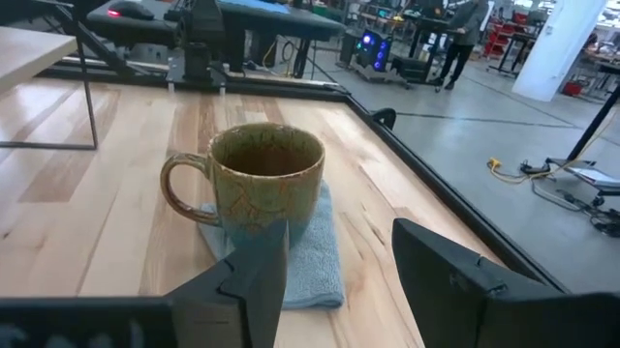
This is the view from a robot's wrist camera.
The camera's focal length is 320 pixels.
* **deeper object, the spot at pixel x=418, y=103 vs the spot at pixel x=106, y=262:** The spot at pixel x=418, y=103.
* **the spot at pixel x=315, y=233 observed depth:** 338 millimetres.
* **nearer to lens (the spot at pixel x=270, y=207 / the spot at pixel x=189, y=120):** The spot at pixel x=270, y=207.
* **the spot at pixel x=364, y=24 camera distance:** 5178 millimetres.
* **distance from camera to the spot at pixel x=588, y=154:** 3286 millimetres.
